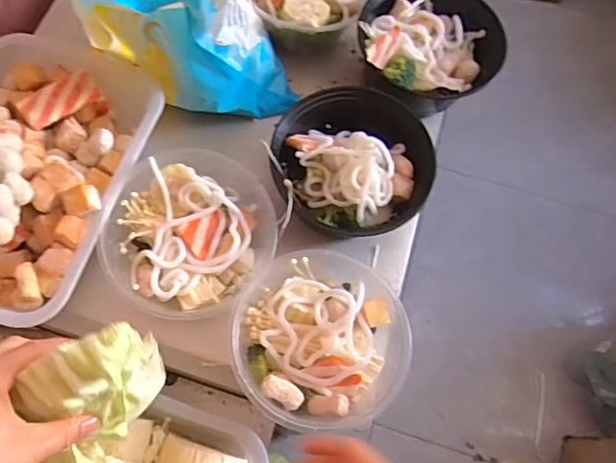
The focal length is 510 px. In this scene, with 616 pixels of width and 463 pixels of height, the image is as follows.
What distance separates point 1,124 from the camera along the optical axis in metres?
0.511

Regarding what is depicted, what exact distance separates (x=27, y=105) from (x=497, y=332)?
1356 mm

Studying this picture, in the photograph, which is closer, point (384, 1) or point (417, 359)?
point (384, 1)

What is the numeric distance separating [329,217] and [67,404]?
0.304m

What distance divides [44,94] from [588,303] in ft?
5.186

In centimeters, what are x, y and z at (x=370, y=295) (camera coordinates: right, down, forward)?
(5.9, 6.1, 49.3)

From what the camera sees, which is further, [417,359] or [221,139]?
[417,359]

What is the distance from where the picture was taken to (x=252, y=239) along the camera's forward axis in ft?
1.716

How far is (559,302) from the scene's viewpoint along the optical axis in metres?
1.598

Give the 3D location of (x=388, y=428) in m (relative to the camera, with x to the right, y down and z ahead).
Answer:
(0.212, 0.523, 1.371)

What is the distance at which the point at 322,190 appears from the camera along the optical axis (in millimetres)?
534

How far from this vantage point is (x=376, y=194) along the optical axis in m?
0.519

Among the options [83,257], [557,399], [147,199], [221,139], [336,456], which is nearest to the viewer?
[336,456]

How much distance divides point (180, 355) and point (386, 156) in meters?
0.294

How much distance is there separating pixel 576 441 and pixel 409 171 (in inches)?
44.92

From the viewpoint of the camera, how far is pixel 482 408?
1.426 m

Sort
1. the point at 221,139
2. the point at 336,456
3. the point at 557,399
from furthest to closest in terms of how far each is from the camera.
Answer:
the point at 557,399
the point at 221,139
the point at 336,456

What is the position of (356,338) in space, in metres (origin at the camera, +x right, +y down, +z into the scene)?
(0.046, 0.102, 0.493)

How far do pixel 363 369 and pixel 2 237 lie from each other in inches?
13.46

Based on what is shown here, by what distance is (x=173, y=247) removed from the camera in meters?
0.489

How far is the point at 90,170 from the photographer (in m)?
0.519

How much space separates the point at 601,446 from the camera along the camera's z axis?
1.233m

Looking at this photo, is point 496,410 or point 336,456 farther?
point 496,410
